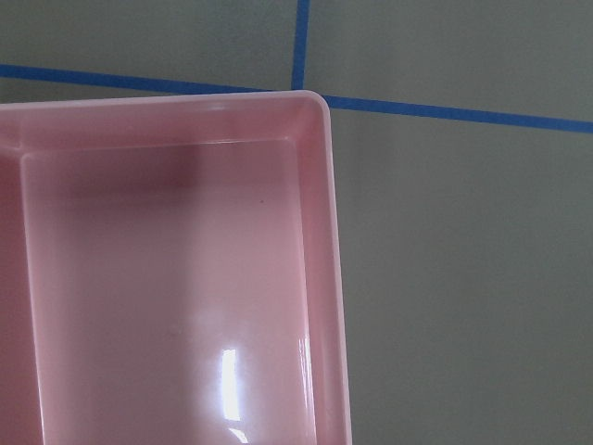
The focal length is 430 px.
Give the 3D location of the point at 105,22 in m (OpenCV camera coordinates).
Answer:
(-0.156, -0.161, 0.347)

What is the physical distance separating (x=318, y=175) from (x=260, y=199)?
8.3cm

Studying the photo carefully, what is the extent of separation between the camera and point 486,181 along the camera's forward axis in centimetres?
38.0

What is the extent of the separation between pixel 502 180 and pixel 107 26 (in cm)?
36.0

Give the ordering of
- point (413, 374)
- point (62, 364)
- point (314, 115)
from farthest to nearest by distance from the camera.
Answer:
point (413, 374) > point (62, 364) > point (314, 115)

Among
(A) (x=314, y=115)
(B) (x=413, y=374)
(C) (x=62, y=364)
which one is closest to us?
(A) (x=314, y=115)

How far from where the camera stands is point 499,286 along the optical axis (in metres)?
0.383

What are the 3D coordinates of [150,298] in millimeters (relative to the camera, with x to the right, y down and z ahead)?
(-120, 64, 350)

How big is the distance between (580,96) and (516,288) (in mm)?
184

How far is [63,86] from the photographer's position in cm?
34.5

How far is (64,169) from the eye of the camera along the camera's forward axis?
343 mm

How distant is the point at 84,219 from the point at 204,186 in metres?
0.098

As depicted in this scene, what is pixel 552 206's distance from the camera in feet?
1.269

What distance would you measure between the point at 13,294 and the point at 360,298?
0.901ft

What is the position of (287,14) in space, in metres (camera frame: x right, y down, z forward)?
(-0.008, -0.174, 0.361)

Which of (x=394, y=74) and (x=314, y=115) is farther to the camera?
(x=394, y=74)

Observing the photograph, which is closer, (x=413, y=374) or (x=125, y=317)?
(x=125, y=317)

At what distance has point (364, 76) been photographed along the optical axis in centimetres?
36.8

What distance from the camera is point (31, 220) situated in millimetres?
341

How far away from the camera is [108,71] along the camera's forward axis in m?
0.348

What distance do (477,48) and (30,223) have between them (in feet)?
1.326

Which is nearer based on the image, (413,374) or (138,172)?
(138,172)

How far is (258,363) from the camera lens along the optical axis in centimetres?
35.9
